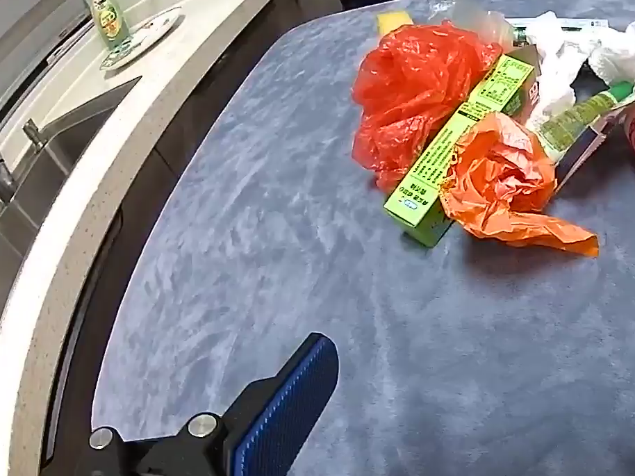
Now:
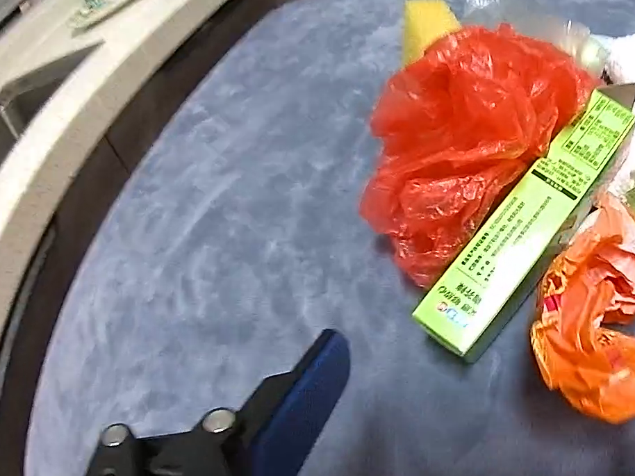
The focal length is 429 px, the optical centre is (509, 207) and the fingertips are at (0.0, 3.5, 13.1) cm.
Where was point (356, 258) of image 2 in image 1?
[354, 195]
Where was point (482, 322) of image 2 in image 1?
[427, 204]
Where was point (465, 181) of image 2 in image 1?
[411, 120]
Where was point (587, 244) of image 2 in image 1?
[470, 135]
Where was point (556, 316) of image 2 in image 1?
[453, 178]
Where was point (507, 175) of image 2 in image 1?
[438, 113]
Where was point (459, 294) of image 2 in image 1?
[412, 190]
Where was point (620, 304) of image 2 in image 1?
[520, 188]
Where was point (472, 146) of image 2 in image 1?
[412, 98]
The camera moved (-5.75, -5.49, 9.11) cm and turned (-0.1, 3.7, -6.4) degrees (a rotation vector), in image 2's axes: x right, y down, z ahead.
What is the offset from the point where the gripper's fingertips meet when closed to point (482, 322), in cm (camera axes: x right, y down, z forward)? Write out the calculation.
Same point in image 1: (427, 204)
Lens distortion: small
With the camera's turn undone = (427, 204) rotated by (0.1, -3.7, 6.4) degrees = (399, 192)
Disparity in y = 192 − 322 = -130 px
Pixels from centre = 192 − 207 = -15 px
Depth = (focal length × move down − pixels from centre × move ahead) / disparity = (429 × (-5.49) − (-15) × 9.11) / (-130) = (-2355.21 − (-136.65)) / (-130) = -2218.56 / (-130) = 17.1 cm
Right of the camera = (x − centre x) × depth / focal length = (482 − 509) × 17.1 / 429 = -1.1 cm
Down from the camera = (y − centre y) × depth / focal length = (322 − 207) × 17.1 / 429 = 4.6 cm
From the fingertips = (right, down, depth) − fingertips = (-1.1, 4.6, 17.1) − (0.0, 3.5, 13.1) = (-1.1, 1.1, 4.0) cm
Between the fingers? no
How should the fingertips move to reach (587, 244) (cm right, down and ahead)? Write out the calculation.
Same point in image 1: (470, 135)
Lens distortion: small
With the camera's turn undone = (470, 135) rotated by (0.1, -3.7, 6.4) degrees = (450, 128)
Disparity in x = 450 − 587 = -137 px
Pixels from centre = 450 − 509 = -59 px
Depth = (focal length × move right − pixels from centre × move ahead) / disparity = (429 × (-5.75) − (-59) × 9.11) / (-137) = (-2466.75 − (-537.49)) / (-137) = -1929.26 / (-137) = 14.1 cm
Right of the camera = (x − centre x) × depth / focal length = (587 − 509) × 14.1 / 429 = 2.6 cm
Down from the camera = (y − centre y) × depth / focal length = (244 − 207) × 14.1 / 429 = 1.2 cm
From the fingertips = (right, down, depth) − fingertips = (2.6, 1.2, 14.1) − (0.0, 3.5, 13.1) = (2.6, -2.3, 1.0) cm
Between the fingers? no
